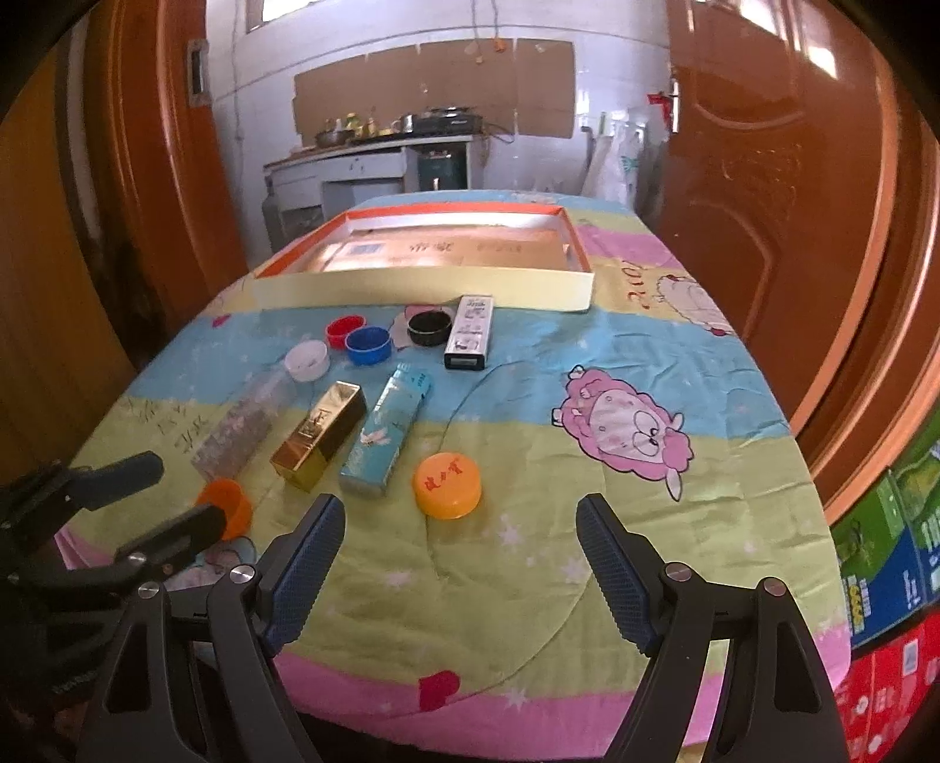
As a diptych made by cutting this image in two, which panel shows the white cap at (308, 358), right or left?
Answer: left
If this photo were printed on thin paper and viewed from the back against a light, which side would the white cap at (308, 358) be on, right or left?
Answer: right
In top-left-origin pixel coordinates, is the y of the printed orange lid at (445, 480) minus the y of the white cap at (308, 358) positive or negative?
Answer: positive
